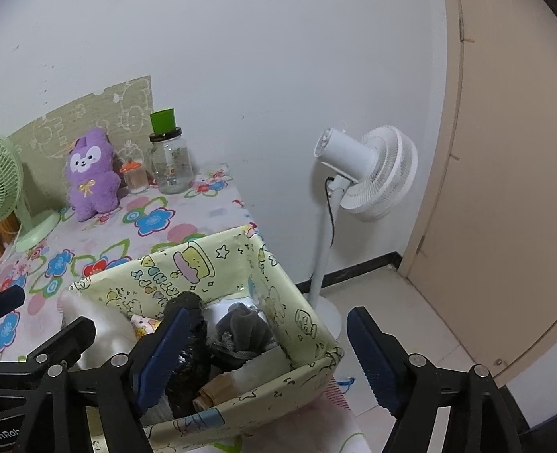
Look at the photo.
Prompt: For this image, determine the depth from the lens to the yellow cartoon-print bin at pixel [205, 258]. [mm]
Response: 227 mm.

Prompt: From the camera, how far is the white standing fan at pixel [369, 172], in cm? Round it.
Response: 61 cm.

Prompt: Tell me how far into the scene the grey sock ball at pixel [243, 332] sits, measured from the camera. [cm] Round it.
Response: 19 cm.

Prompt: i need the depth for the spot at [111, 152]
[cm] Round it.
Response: 48 cm.

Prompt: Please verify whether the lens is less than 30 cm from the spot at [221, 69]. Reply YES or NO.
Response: NO.

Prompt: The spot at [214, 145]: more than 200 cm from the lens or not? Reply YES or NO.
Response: NO.

